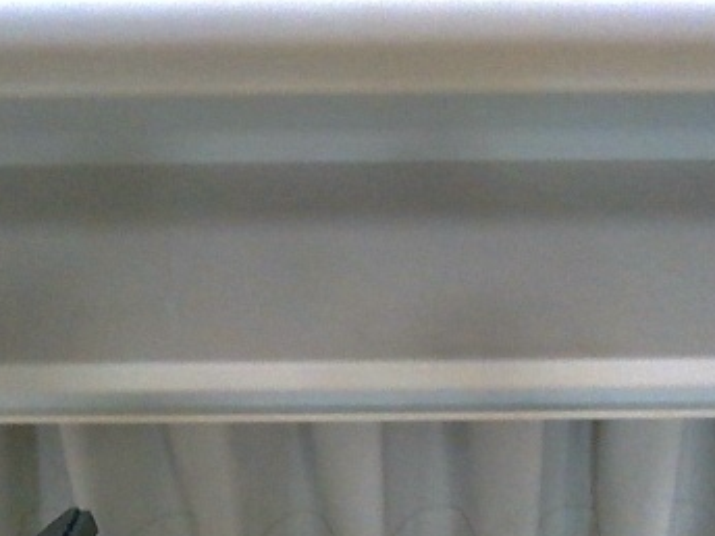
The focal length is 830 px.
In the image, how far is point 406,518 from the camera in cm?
73.7

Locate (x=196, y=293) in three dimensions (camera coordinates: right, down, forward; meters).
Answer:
(-0.102, 0.017, 0.521)

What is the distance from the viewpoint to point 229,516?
0.717m

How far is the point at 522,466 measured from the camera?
0.763 metres

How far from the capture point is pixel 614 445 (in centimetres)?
77.2

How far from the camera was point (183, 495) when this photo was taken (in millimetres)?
722

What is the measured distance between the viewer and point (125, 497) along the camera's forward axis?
71.1 centimetres

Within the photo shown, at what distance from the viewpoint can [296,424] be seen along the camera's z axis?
76.5 cm

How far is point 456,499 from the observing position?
2.449 feet

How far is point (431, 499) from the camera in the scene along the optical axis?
745 mm
